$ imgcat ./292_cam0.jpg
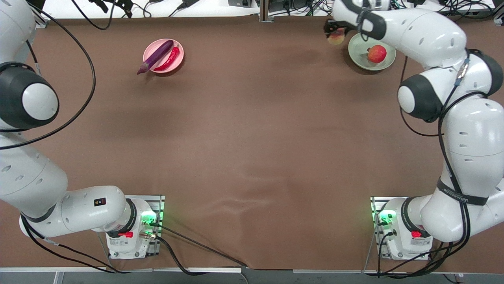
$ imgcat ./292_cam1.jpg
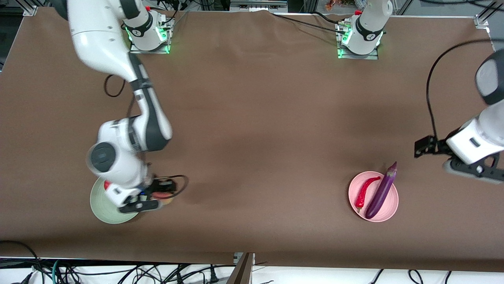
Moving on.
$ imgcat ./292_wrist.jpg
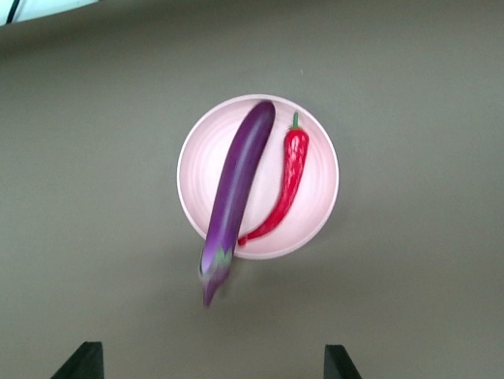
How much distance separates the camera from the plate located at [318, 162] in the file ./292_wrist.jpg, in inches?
It's 18.7 inches away.
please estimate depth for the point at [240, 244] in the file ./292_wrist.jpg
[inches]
About 18.4 inches from the camera.
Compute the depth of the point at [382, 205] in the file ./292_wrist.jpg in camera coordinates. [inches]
The point at [382, 205] in the file ./292_wrist.jpg sits about 19.2 inches away.
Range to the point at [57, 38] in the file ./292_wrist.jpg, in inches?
Approximately 18.9 inches.
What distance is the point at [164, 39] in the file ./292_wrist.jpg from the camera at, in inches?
It's 19.0 inches away.
